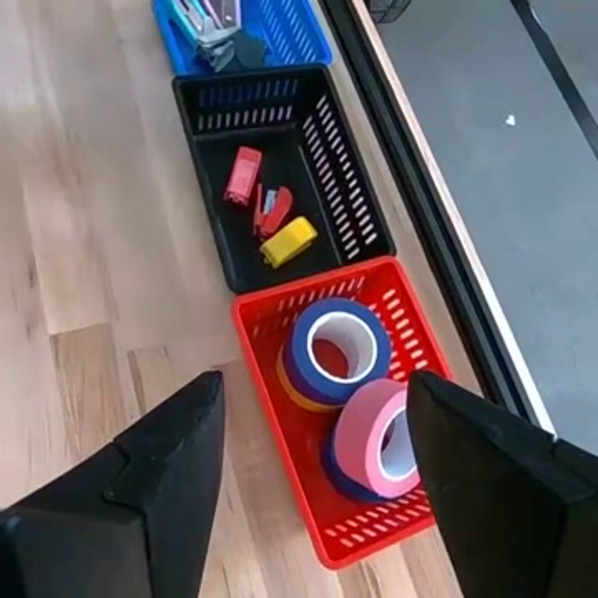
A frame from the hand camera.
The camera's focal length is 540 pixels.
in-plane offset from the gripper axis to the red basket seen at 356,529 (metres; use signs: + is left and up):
-0.039, -0.177
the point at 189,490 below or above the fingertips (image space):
below
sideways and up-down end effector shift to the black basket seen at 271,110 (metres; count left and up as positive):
+0.010, +0.047
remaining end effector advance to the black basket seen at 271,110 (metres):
0.335
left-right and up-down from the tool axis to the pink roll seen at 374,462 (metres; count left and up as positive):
-0.045, -0.126
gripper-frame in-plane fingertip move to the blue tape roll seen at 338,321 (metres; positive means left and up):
-0.031, -0.072
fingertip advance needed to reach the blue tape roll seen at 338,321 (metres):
0.206
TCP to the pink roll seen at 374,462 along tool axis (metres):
0.140
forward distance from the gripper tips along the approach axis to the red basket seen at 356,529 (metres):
0.146
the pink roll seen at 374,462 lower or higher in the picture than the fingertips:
lower
